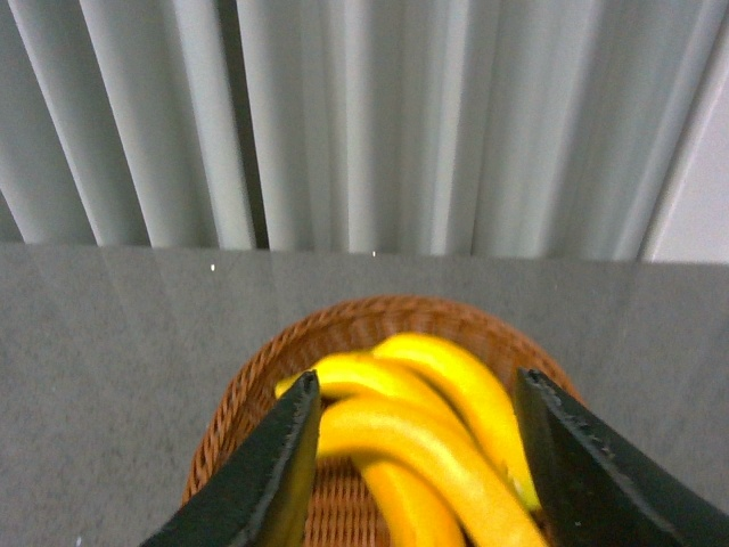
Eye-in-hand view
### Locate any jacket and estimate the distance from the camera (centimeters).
I don't see the jacket anywhere in the frame.

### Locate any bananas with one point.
(433, 446)

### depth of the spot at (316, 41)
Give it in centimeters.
The spot at (316, 41) sits about 52.1 cm away.

